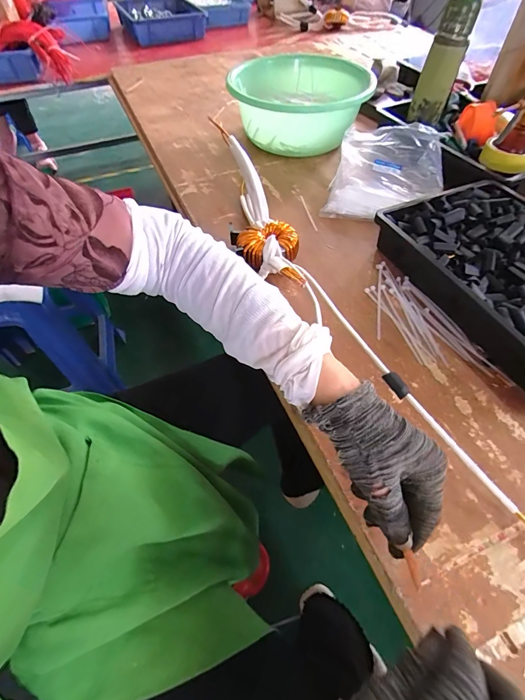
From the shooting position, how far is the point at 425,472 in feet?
0.799

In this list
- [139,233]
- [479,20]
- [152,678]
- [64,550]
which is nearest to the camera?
[139,233]

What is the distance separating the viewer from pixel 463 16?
61.7 centimetres

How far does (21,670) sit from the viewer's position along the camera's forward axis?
317mm

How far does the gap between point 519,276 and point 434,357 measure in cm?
18.0

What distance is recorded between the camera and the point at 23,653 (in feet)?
1.055

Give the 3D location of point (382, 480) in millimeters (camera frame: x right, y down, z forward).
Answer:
(83, 90, 239)

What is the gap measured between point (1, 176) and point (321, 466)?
368 mm

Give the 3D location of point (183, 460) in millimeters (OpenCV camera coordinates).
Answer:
(-113, 158, 501)

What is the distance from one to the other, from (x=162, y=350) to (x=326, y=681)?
113.2 centimetres

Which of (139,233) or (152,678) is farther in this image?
(152,678)

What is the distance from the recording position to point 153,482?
1.483 ft

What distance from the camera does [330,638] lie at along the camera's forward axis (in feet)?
2.019

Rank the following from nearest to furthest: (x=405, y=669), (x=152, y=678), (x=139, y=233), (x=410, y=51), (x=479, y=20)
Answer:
(x=405, y=669) → (x=139, y=233) → (x=152, y=678) → (x=479, y=20) → (x=410, y=51)

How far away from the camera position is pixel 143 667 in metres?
0.376

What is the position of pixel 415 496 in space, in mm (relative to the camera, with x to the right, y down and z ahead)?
(110, 105, 251)

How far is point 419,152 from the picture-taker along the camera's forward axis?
2.136ft

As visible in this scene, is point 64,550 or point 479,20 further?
point 479,20

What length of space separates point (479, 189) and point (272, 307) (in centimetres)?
51.1

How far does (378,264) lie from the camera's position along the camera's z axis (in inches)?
21.98

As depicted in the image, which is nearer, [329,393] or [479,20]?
[329,393]

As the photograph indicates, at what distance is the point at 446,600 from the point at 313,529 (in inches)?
29.08

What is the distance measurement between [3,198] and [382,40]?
170.6cm
